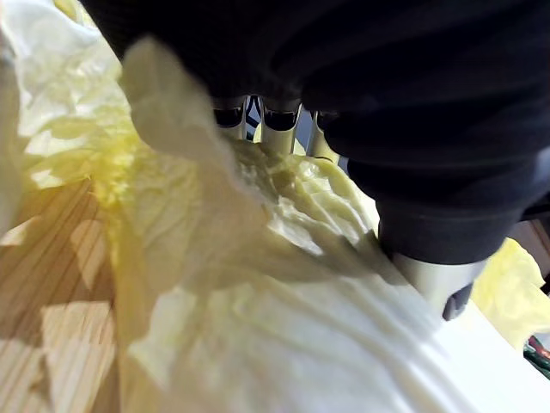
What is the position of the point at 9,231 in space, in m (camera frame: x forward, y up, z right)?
(0.151, -0.009, -0.160)

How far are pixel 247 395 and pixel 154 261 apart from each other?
0.09 metres

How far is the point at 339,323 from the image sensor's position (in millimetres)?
75

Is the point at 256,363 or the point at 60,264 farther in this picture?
the point at 60,264

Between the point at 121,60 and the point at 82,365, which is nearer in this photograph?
the point at 121,60

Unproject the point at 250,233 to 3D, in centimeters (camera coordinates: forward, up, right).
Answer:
(10.7, -0.7, -1.3)

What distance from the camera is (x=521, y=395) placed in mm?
74

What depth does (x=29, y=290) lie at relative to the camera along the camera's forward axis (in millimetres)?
130

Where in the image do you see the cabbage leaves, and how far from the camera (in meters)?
(284, 327), 0.079 meters

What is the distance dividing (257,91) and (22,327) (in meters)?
0.15

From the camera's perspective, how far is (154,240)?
14.4 cm

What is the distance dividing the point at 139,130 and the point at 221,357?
90 millimetres

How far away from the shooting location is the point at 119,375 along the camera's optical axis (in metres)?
0.11

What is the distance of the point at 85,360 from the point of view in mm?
119

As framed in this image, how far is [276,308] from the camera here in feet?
0.27

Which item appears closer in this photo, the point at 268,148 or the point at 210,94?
the point at 210,94

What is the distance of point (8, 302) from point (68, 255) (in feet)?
0.12

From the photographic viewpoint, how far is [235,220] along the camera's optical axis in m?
0.12
